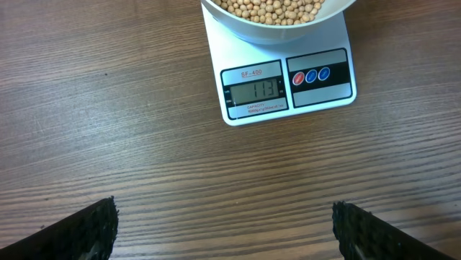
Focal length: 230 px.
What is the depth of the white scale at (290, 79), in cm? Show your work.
Actual span ≈ 15.1 cm
Edge pixels: (213, 67), (349, 41)
Span in pixels = √((349 - 213)² + (67 - 41)²) = 138 px
Depth = focal length · actual span / span in pixels = 230 · 15.1 / 138 = 25.2 cm
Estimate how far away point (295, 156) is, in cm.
27.3
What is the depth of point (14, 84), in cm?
28.0
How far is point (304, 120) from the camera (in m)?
0.274
